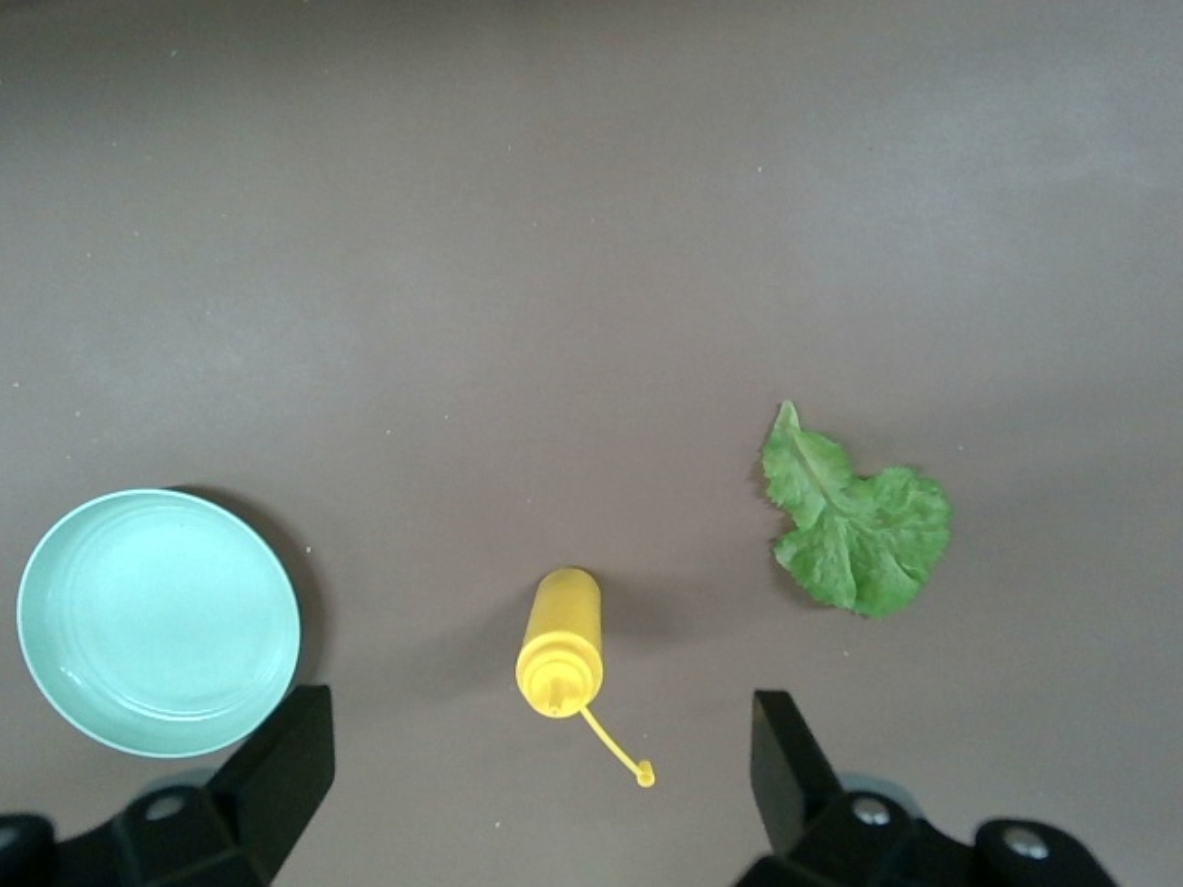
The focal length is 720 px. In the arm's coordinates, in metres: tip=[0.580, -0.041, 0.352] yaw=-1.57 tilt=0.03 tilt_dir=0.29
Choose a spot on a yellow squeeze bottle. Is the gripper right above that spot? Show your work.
Yellow squeeze bottle: at (561, 664)
Spot straight below the gripper: (580, 485)
Offset right in the picture ≈ -0.008 m
Offset up in the picture ≈ -0.074 m
Picture right, in the arm's axes = (cos(yaw), sin(yaw)) = (cos(-1.57), sin(-1.57)) = (0.001, -1.000)
Picture up, in the arm's axes = (-sin(yaw), cos(yaw)) = (1.000, 0.001)
Move = offset right × picture right + offset up × picture up = -0.008 × (0.001, -1.000) + (-0.074) × (1.000, 0.001) = (-0.074, 0.008) m
New position = tip + move = (0.580, -0.041) + (-0.074, 0.008) = (0.506, -0.033) m
Distance to move = √((-0.074)² + 0.008²) = 0.074 m
Lined up (within 0.02 m)? 0.074 ≥ 0.02, so no
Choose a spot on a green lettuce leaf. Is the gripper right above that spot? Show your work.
Green lettuce leaf: at (869, 536)
Spot straight below the gripper: (580, 485)
Offset right in the picture ≈ 0.208 m
Offset up in the picture ≈ -0.040 m
Picture right, in the arm's axes = (cos(yaw), sin(yaw)) = (cos(-1.57), sin(-1.57)) = (0.001, -1.000)
Picture up, in the arm's axes = (-sin(yaw), cos(yaw)) = (1.000, 0.001)
Move = offset right × picture right + offset up × picture up = 0.208 × (0.001, -1.000) + (-0.040) × (1.000, 0.001) = (-0.040, -0.208) m
New position = tip + move = (0.580, -0.041) + (-0.040, -0.208) = (0.540, -0.249) m
Distance to move = √((-0.040)² + (-0.208)²) = 0.212 m
Lined up (within 0.02 m)? 0.212 ≥ 0.02, so no
